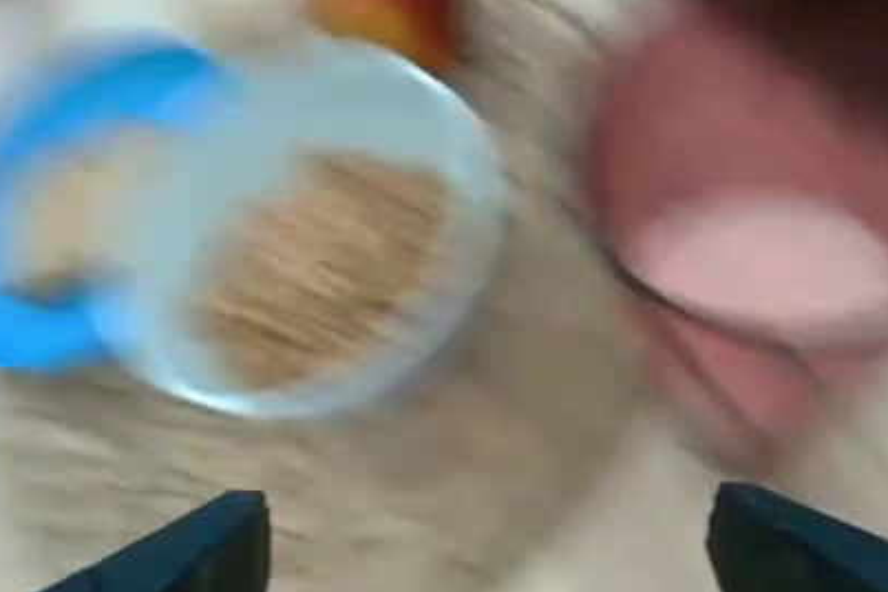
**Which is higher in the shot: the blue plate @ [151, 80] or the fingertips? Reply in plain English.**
The blue plate @ [151, 80] is higher in the shot.

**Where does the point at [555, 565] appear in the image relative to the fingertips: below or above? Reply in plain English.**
The point at [555, 565] appears below the fingertips in the image.

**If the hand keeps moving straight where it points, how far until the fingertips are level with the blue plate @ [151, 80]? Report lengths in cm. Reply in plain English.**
Projected onto the approach axis, the distance from the fingertips to the blue plate @ [151, 80] comes to 33.2 cm.

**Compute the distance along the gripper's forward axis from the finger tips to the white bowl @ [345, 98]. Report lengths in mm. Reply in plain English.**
The forward distance from the fingertips along the approach axis to the white bowl @ [345, 98] is 220 mm.

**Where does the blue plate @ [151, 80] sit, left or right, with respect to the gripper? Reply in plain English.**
With the gripper as reference, the blue plate @ [151, 80] sits to the left.

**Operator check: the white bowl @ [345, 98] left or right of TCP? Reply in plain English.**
The side of the gripper that the white bowl @ [345, 98] is on is the left.

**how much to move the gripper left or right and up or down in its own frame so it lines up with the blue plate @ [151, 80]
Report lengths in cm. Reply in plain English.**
The alignment correction needed for the blue plate @ [151, 80] in the gripper frame is 16.7 cm to the left and 7.2 cm up.

